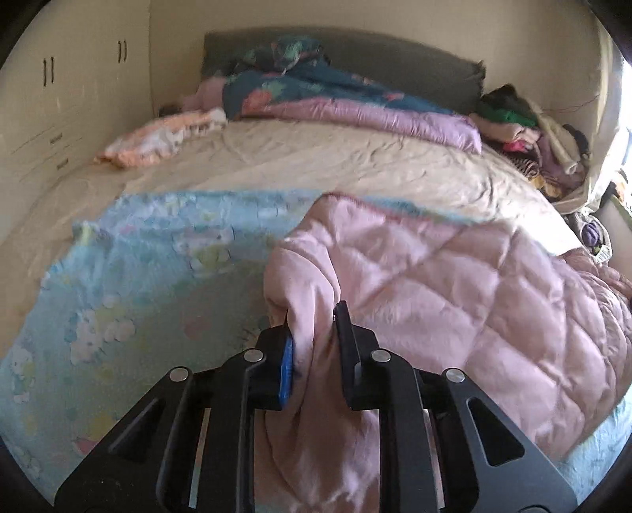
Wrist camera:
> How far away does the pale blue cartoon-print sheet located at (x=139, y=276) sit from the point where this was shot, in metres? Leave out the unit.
0.258
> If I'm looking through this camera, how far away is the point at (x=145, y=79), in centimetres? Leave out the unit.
149.3
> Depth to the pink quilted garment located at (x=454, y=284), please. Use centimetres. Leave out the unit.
15.9
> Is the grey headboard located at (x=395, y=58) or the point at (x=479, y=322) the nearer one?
point at (x=479, y=322)
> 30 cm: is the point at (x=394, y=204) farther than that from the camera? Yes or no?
Yes.
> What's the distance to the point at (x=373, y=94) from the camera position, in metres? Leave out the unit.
0.960
